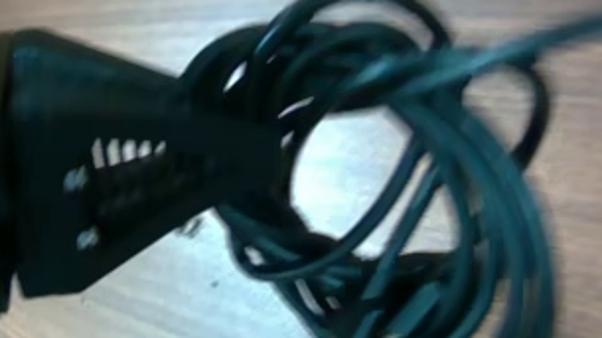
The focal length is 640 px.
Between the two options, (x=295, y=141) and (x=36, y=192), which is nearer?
(x=36, y=192)

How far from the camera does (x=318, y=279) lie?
209 millimetres

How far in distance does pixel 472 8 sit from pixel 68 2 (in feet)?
1.200

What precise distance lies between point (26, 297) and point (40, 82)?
0.204ft

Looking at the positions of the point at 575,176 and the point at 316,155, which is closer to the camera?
the point at 575,176

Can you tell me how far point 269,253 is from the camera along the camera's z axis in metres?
0.211

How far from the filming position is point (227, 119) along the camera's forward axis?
182 mm

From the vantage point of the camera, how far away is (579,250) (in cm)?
33.1

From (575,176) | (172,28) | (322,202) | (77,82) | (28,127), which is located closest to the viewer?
(28,127)

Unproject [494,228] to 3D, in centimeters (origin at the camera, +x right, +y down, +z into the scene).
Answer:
(5.0, 1.6, 18.1)

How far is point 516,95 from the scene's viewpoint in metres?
0.367

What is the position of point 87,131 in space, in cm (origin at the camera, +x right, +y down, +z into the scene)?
(-5.5, -1.0, 15.9)

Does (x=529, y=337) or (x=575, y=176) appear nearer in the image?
(x=529, y=337)

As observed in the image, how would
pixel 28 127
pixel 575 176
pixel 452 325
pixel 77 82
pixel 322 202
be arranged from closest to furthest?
1. pixel 28 127
2. pixel 77 82
3. pixel 452 325
4. pixel 575 176
5. pixel 322 202

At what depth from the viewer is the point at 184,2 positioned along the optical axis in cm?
50.4

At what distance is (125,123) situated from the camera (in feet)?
0.540

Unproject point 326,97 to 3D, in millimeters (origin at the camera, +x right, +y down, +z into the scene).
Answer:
(6, -20, 189)

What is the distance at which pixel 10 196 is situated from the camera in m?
0.150

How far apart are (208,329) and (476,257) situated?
10.26 inches

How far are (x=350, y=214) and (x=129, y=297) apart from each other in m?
0.175

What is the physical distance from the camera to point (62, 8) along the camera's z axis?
0.578 m

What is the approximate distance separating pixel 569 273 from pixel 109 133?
0.820 ft
